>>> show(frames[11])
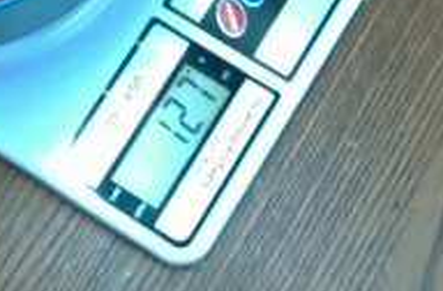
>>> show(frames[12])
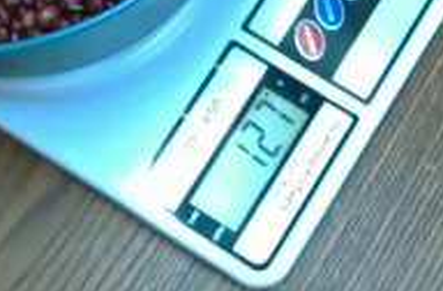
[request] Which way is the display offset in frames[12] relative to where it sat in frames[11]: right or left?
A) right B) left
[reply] A
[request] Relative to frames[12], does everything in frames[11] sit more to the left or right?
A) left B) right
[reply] A
